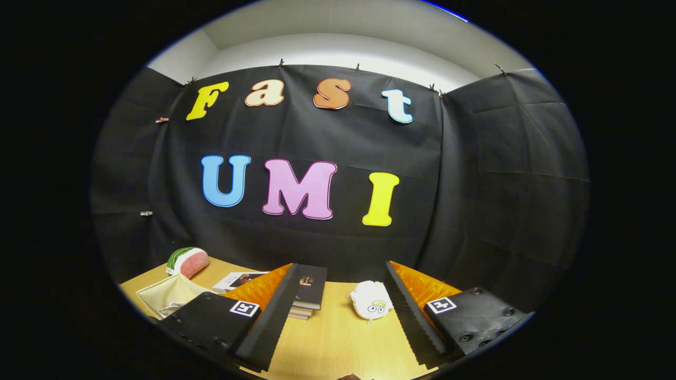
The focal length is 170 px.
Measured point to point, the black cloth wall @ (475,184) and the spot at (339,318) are 37.5 in apart.
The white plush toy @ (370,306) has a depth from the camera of 17.8 in.
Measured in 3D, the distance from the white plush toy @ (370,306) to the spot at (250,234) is 27.9 in.
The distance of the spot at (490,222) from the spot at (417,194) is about 18.0 in.
